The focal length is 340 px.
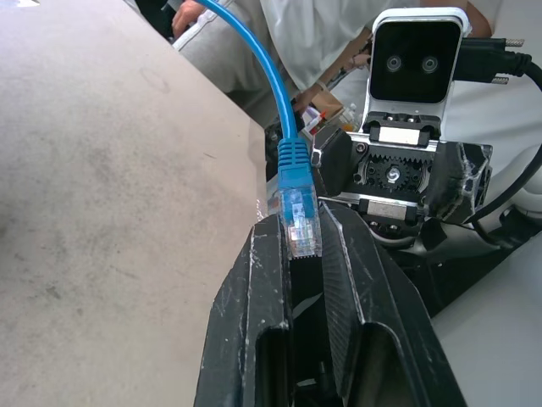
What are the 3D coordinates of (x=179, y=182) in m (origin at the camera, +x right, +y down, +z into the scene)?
(-0.090, -0.021, 0.330)

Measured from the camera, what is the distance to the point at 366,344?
0.062 meters

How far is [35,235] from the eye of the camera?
20.4cm

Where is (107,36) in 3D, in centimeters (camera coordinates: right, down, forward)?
(-20.4, -20.9, 41.2)

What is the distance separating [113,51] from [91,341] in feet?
1.139

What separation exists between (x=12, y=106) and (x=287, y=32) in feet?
2.337

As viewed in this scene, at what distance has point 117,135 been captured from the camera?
30.1 cm

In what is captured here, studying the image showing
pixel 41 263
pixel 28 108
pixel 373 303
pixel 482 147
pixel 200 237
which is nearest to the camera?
pixel 373 303

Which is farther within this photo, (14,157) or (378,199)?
(14,157)

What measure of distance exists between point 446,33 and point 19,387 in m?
0.248

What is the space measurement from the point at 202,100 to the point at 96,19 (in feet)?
0.544

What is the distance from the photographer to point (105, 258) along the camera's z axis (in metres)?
0.226

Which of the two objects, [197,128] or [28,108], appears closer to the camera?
[28,108]

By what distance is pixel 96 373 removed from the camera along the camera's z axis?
17.4 centimetres

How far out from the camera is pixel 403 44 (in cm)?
15.6

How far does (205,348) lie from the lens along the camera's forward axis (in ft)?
0.197

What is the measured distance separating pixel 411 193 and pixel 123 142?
0.828 feet

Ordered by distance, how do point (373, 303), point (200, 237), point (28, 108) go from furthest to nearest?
1. point (200, 237)
2. point (28, 108)
3. point (373, 303)

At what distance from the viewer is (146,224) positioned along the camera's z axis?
0.268 metres

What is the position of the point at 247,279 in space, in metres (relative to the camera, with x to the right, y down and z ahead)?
(-0.005, 0.016, 0.069)

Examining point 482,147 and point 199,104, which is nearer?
point 482,147

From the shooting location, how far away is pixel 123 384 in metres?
0.179

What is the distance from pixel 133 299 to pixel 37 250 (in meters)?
0.064
